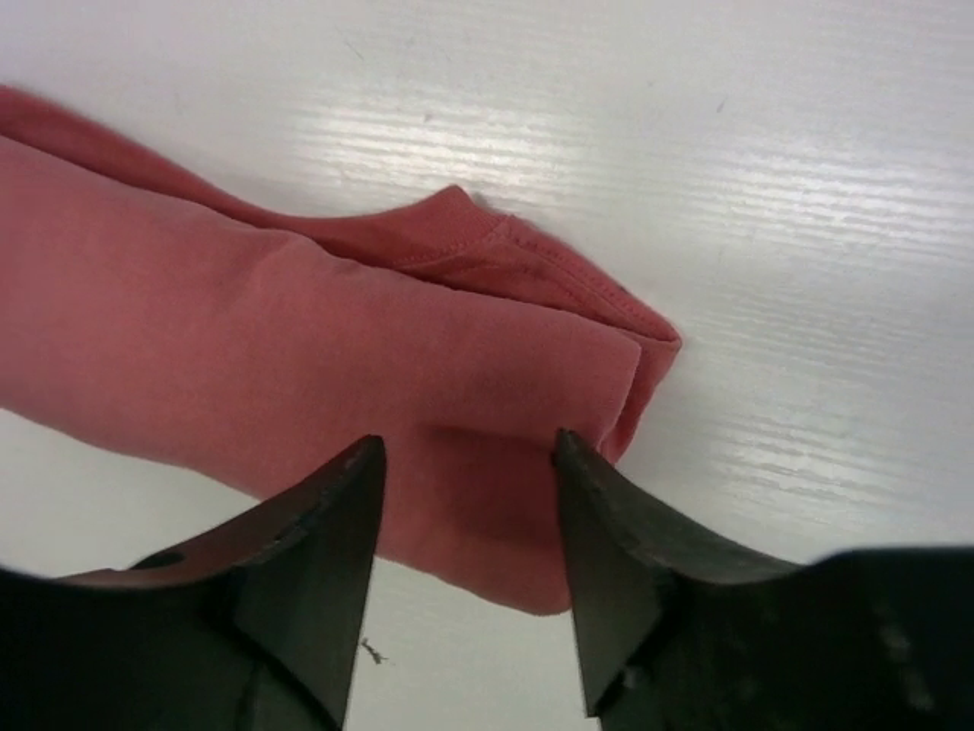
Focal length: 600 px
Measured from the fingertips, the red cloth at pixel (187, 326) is 89 mm away.
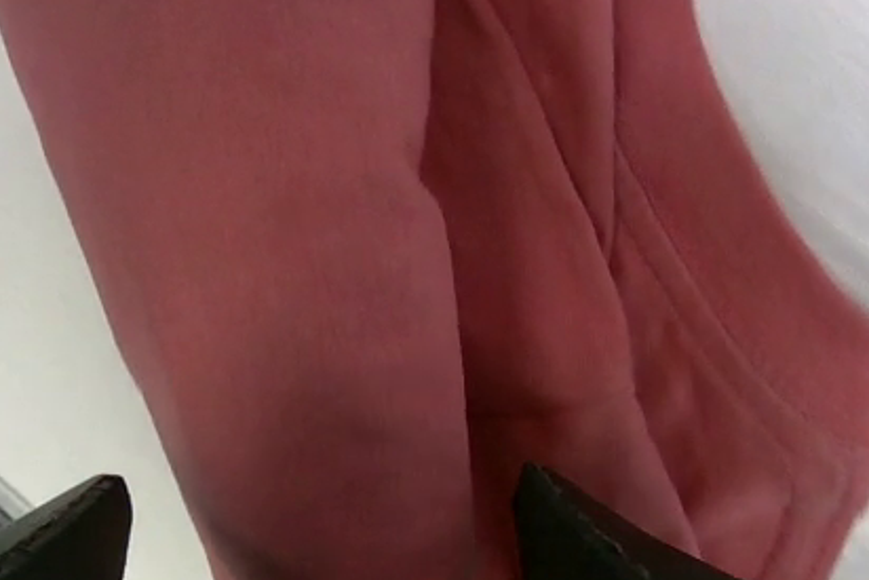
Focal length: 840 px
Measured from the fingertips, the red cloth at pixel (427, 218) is 53 mm away.
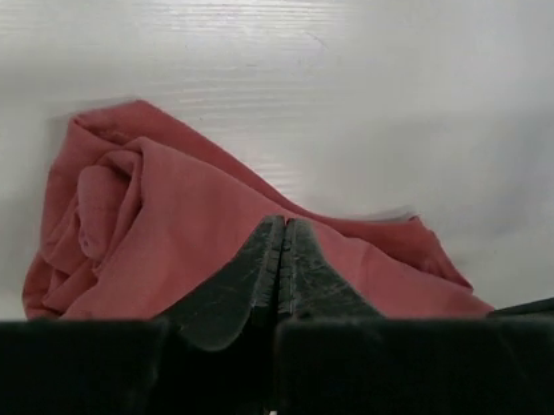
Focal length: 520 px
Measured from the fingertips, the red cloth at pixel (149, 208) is 88 mm away.
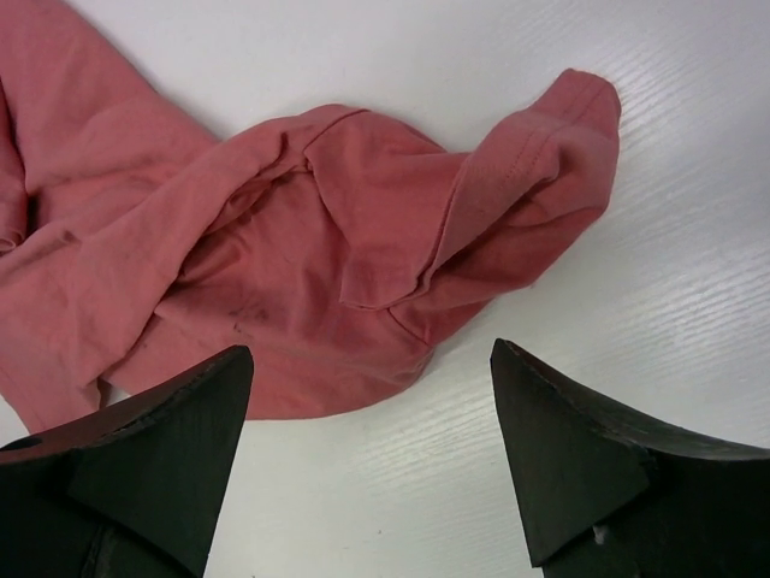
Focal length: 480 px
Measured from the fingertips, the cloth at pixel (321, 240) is 115 mm away.
